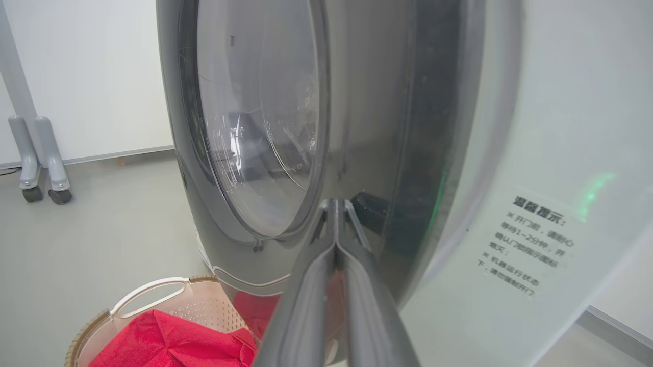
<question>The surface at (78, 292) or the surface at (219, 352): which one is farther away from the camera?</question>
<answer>surface at (78, 292)</answer>
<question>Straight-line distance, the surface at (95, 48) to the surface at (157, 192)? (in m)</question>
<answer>0.546</answer>
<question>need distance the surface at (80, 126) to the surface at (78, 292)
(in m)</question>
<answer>0.661</answer>
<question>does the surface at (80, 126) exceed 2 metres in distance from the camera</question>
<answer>Nope</answer>
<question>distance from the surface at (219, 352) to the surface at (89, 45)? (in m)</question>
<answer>1.110</answer>
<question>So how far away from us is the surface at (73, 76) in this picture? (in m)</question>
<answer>0.817</answer>
